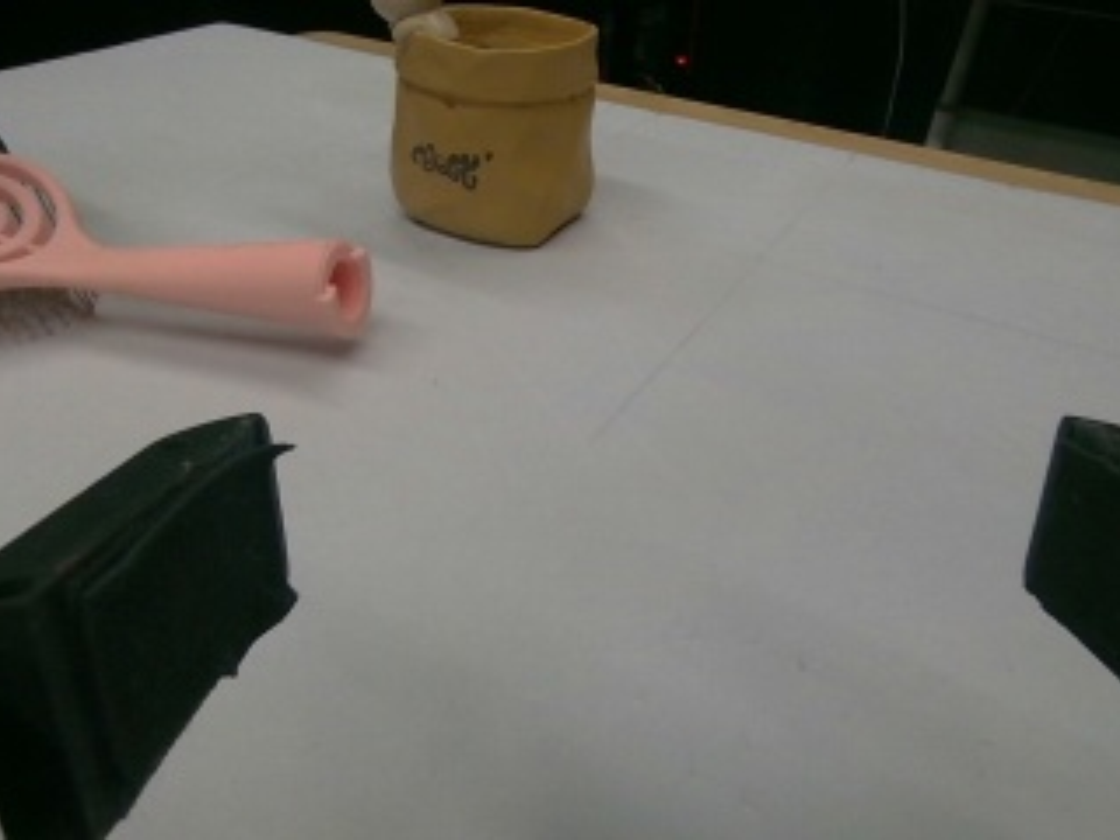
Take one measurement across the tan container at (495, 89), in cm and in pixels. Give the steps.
True size ≈ 7.5 cm
Edge pixels: (397, 122), (589, 128)
Size in the image = √((589 − 397)² + (128 − 122)²) = 192 px
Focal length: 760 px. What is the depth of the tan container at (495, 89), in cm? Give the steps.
Distance = focal length × true size / size in the image = 760 × 7.5 / 192 = 29.7 cm
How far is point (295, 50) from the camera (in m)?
0.544
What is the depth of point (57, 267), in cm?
23.8
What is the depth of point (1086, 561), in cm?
8.2
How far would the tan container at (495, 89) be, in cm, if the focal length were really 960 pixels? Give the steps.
Distance = focal length × true size / size in the image = 960 × 7.5 / 192 = 37.5 cm
